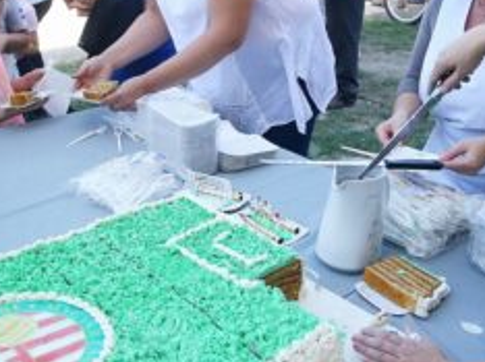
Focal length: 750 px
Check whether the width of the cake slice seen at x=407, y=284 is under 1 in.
Nope
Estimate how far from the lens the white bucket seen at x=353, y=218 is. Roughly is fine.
45 in
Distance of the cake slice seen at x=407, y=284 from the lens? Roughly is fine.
44 in
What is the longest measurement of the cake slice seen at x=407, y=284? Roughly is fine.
5 in
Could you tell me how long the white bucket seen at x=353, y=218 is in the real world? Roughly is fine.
6 in
